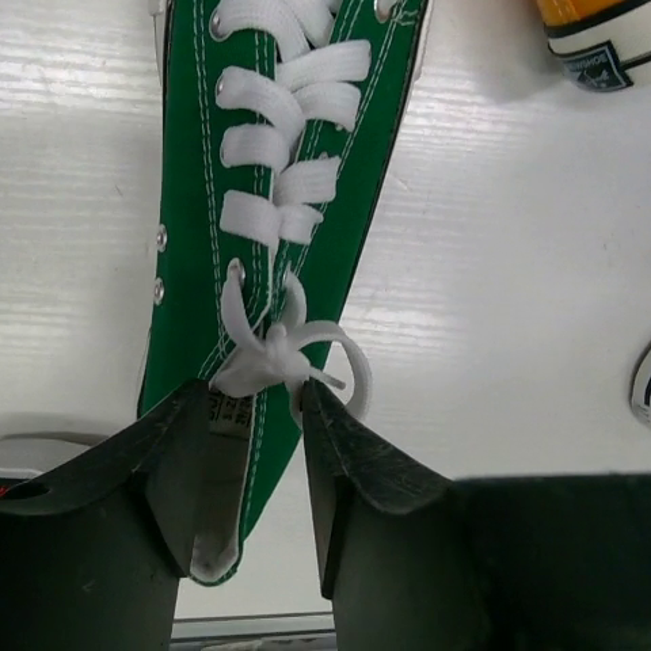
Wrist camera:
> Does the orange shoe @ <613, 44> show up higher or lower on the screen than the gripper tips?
Higher
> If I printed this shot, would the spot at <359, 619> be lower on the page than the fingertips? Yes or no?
Yes
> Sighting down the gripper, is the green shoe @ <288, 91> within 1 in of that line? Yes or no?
No
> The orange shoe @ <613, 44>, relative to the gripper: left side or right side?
right
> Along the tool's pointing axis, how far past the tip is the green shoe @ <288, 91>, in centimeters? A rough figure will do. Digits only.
5
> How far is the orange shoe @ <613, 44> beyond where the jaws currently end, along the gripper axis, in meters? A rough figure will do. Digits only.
0.09
